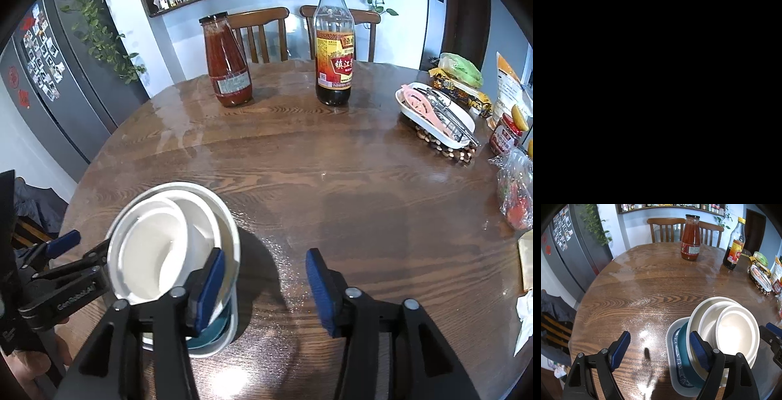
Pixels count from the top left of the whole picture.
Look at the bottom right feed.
Q1. Check whether the distance from the camera to the point at (649, 378) is below 3 inches. True or false?
A1. False

Q2. Check whether the distance from the camera to the red sauce jar at (690, 238) is below 6 inches. True or false?
A2. False

Q3. Check whether the distance from the camera to the point at (649, 311) is below 12 inches. True or false?
A3. True

